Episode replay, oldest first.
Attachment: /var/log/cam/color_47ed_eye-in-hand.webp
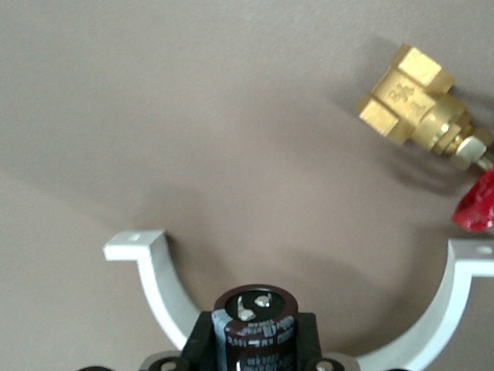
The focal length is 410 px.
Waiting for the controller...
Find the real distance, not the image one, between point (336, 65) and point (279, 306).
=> 10.9 cm
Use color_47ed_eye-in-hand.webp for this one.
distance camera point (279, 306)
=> 14.4 cm
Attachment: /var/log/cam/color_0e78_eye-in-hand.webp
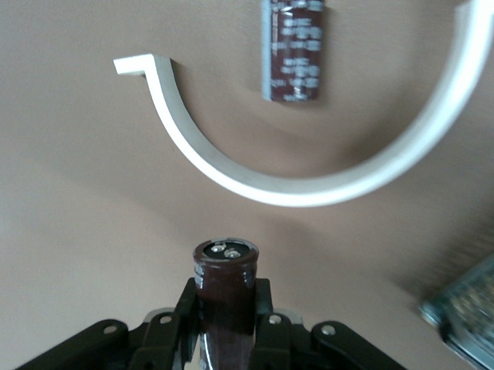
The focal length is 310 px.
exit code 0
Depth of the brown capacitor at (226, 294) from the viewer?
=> 13.3 cm
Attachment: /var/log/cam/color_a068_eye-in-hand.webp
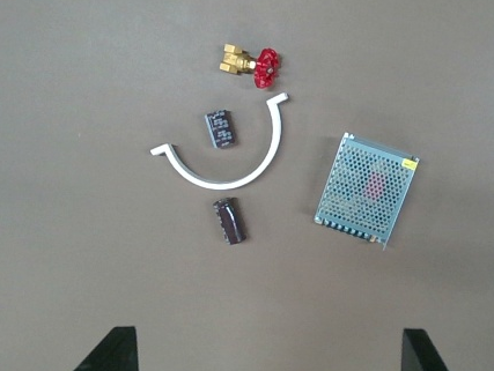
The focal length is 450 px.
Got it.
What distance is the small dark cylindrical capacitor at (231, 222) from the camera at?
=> 62.1 cm
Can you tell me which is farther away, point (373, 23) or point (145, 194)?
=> point (145, 194)
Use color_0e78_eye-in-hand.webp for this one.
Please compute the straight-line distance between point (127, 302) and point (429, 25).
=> 29.8 cm
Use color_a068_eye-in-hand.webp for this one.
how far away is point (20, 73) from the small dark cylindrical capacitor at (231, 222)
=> 36.1 cm
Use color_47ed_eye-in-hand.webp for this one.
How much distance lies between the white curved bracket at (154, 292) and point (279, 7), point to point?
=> 15.4 cm
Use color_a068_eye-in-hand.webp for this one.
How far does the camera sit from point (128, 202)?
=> 66.6 cm
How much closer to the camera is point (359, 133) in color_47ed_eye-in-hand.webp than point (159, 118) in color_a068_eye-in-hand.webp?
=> 45.1 cm
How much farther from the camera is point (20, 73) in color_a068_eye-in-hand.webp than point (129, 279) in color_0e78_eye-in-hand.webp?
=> 39.4 cm
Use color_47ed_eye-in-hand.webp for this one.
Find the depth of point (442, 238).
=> 18.9 cm
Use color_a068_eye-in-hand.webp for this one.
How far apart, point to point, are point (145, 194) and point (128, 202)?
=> 2.7 cm
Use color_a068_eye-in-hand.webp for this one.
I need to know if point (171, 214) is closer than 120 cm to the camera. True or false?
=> true
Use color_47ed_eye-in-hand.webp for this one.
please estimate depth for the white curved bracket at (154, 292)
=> 21.5 cm
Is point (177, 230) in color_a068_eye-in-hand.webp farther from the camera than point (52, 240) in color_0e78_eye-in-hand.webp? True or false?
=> true
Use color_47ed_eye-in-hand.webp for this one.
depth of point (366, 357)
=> 21.5 cm
